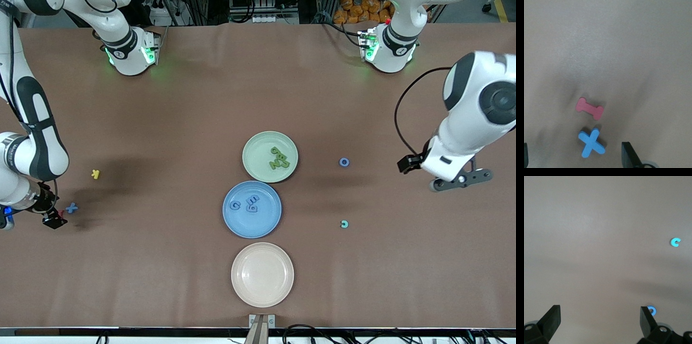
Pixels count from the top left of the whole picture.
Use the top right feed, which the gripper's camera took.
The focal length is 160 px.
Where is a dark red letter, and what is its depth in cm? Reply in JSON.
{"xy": [590, 108], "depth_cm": 18.8}
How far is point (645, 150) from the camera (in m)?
0.20
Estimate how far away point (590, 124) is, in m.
0.20
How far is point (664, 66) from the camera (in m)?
0.19
